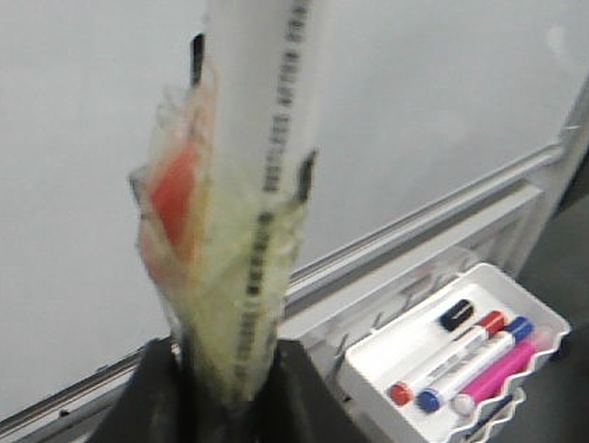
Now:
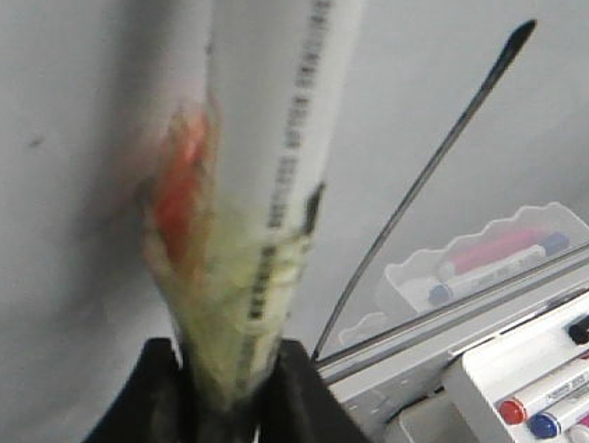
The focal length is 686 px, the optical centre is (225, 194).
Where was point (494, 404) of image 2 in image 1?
[384, 392]
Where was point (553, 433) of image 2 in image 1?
[437, 405]
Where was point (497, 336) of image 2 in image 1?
[375, 333]
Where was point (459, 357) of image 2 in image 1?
[345, 355]
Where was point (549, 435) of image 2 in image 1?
[434, 407]
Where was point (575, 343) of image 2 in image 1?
[446, 330]
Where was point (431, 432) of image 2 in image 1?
hidden
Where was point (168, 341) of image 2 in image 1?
on the gripper
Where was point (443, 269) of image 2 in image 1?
hidden
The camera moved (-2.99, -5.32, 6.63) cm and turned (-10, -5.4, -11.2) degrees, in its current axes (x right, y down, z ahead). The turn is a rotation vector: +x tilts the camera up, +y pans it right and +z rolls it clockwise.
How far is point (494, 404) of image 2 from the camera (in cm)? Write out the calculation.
Same point in image 1: (384, 392)
Lens distortion: small
Corrected for the turn = (384, 392) rotated by (10, 5.4, 11.2) degrees = (416, 304)
Disparity in y = 304 - 404 = -100 px
Pixels from centre = 304 - 194 = 110 px
Depth = (focal length * move down - pixels from centre * move ahead) / disparity = (686 * (-5.32) - 110 * 6.63) / (-100) = (-3649.52 - 729.3) / (-100) = -4378.82 / (-100) = 43.8 cm
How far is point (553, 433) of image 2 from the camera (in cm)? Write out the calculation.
Same point in image 1: (437, 405)
Lens distortion: small
Corrected for the turn = (437, 405) rotated by (10, 5.4, 11.2) degrees = (465, 327)
Disparity in y = 327 - 433 = -106 px
Pixels from centre = 327 - 194 = 133 px
Depth = (focal length * move down - pixels from centre * move ahead) / disparity = (686 * (-5.32) - 133 * 6.63) / (-106) = (-3649.52 - 881.79) / (-106) = -4531.31 / (-106) = 42.7 cm
